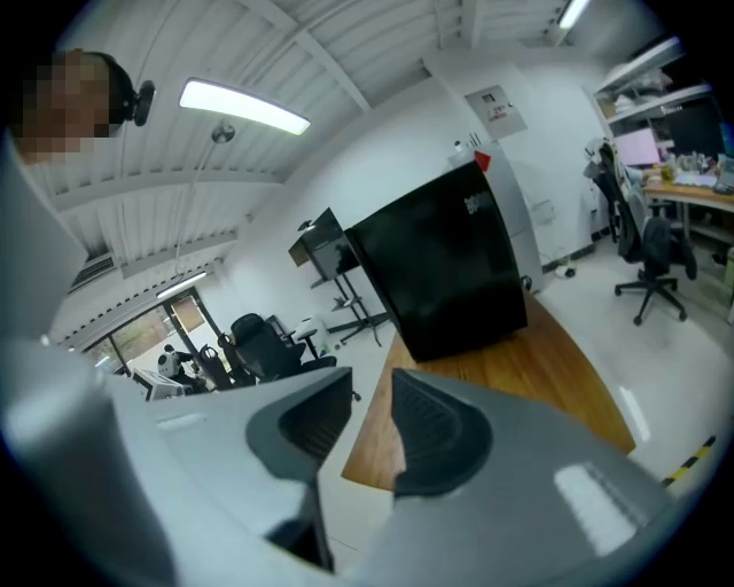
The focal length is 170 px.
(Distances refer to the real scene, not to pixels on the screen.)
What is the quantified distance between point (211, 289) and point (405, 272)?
5.561 metres

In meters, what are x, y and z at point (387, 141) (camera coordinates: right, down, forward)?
(0.207, -1.734, 1.673)

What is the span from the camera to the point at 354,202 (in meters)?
2.108

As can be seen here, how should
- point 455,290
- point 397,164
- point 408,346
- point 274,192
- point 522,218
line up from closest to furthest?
1. point 455,290
2. point 408,346
3. point 522,218
4. point 397,164
5. point 274,192

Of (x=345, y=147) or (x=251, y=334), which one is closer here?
(x=251, y=334)

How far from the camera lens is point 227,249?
3.543 m

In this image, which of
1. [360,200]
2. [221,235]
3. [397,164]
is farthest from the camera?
[221,235]

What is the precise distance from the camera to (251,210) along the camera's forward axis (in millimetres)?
2791

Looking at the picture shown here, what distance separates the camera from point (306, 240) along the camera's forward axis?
85.24 inches

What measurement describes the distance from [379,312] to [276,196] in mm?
2570

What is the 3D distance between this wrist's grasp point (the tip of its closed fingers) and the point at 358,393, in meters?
1.682

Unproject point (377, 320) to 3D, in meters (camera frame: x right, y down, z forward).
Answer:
(0.126, 0.487, 2.554)

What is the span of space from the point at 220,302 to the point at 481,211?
5.701 meters

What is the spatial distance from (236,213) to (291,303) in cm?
202.9

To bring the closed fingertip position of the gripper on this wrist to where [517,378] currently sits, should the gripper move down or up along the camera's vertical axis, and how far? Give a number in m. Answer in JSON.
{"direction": "down", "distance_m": 0.163}

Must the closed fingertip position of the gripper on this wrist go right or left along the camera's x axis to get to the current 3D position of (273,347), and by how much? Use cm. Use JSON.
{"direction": "left", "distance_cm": 90.1}

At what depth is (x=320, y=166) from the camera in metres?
2.073

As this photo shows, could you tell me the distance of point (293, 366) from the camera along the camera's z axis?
60.39 inches

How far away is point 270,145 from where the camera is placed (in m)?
1.638

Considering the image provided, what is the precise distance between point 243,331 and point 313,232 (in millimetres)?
1358

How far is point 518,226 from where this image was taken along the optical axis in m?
1.195

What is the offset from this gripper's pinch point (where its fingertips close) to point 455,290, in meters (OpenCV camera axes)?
(0.229, -0.046, 0.309)

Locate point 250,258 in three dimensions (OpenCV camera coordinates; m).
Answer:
(-2.569, -0.639, 3.270)

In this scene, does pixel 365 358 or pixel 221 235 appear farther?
pixel 221 235

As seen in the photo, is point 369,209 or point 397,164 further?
point 369,209

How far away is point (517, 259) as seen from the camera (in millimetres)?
1298

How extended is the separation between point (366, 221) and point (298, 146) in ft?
8.438
